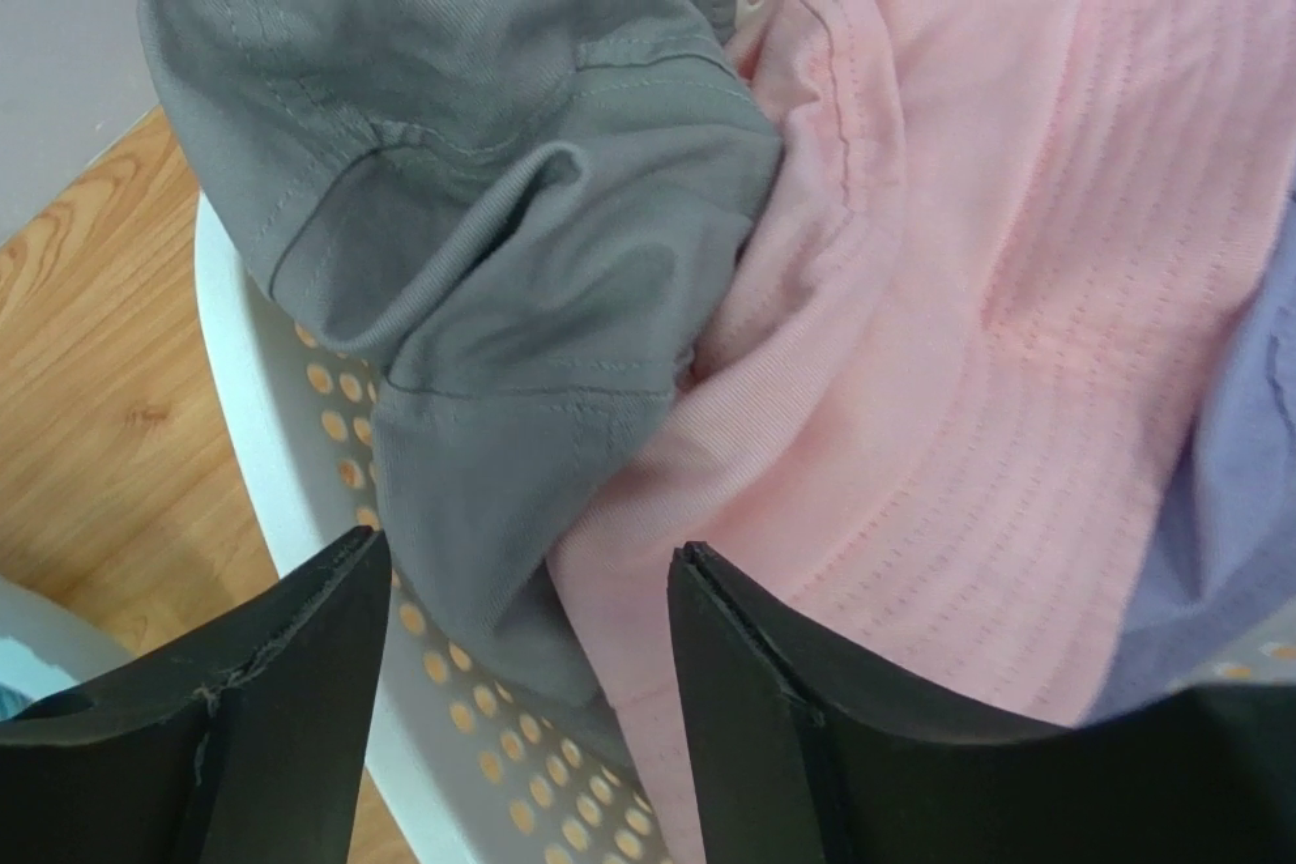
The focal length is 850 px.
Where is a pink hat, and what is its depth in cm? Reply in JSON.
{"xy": [913, 448], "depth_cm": 16.4}
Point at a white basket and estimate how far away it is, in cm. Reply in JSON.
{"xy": [524, 821], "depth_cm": 16.4}
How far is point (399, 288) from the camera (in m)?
0.167
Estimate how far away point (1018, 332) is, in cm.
17.9
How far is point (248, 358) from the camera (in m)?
0.172
